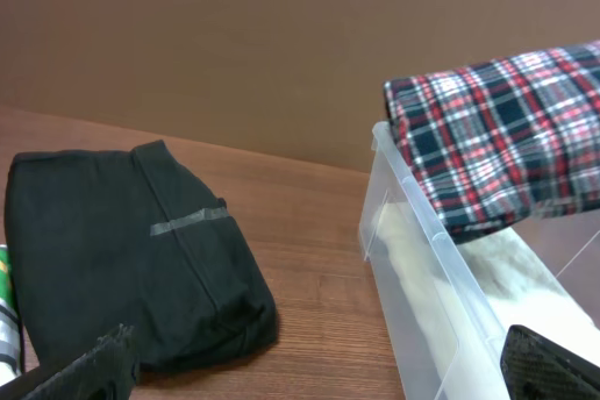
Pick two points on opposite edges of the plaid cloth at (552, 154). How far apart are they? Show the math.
Actual size ≈ 14.5 cm
Endpoints: (527, 54), (567, 213)
Size in pixels = √((567 − 527)² + (213 − 54)²) = 164 px
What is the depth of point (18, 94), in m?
0.537
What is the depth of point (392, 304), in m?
0.334
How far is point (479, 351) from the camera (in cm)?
17.5
